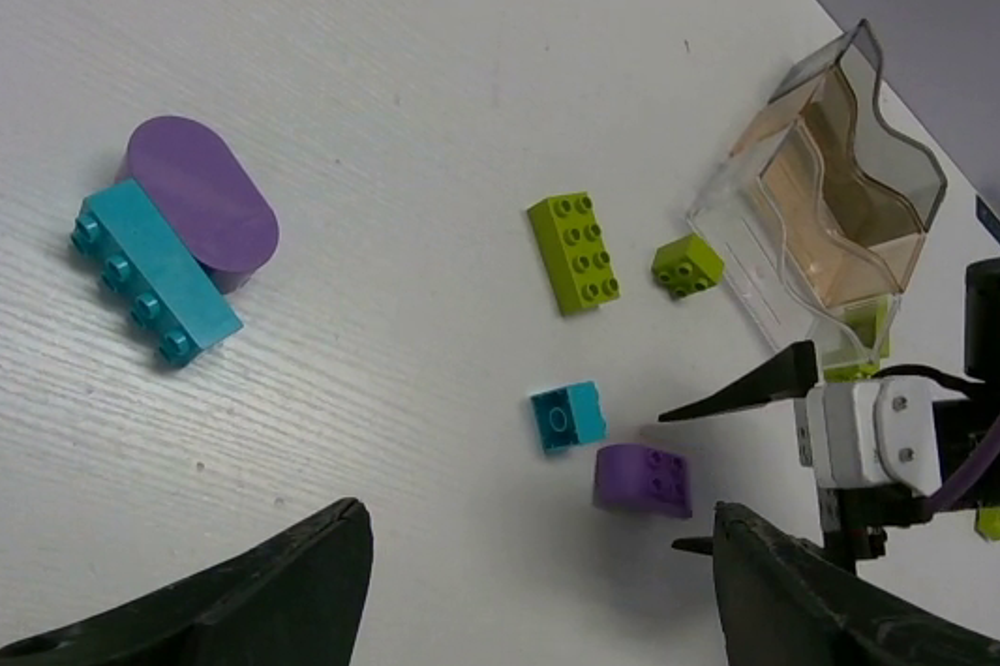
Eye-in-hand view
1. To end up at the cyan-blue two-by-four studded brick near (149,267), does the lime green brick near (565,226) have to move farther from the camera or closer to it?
closer
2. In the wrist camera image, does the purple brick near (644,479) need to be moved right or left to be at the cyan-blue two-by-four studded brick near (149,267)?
left
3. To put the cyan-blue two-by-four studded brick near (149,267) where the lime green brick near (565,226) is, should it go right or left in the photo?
right
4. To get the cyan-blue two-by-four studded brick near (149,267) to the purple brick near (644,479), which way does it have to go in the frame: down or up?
down
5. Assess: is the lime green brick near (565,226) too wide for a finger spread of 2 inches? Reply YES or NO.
NO
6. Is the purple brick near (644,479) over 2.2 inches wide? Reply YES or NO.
NO
